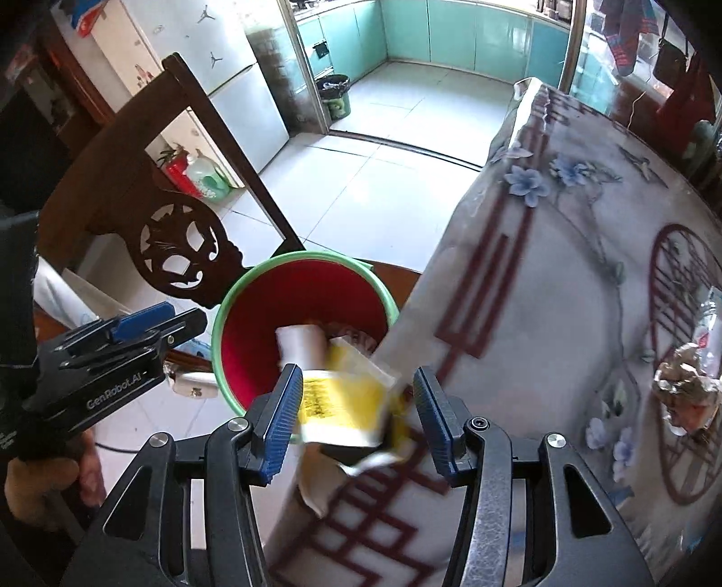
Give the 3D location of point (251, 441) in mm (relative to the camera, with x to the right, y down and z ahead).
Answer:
(-32, 45, 72)

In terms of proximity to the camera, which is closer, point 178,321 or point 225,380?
point 178,321

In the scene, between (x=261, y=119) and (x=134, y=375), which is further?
(x=261, y=119)

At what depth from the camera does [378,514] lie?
165 mm

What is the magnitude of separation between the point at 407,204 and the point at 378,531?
1216 millimetres

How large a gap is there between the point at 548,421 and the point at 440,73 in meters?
2.600

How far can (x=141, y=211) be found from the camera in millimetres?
306

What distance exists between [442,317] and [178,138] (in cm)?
169.9

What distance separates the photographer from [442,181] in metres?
1.220

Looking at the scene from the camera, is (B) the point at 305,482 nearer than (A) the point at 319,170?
Yes

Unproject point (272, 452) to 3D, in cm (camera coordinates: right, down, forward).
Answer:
(-2.6, 4.8, 7.2)

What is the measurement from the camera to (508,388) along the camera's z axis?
0.187 metres

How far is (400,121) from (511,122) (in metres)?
1.413

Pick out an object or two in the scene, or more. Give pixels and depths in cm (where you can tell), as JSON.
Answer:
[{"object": "yellow medicine box", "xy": [343, 400]}, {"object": "table", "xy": [564, 280], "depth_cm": 20.9}]

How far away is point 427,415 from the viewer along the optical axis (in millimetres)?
91

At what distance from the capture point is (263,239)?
1.276m

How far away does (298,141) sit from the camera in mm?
1547

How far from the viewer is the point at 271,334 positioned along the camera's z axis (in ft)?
1.452
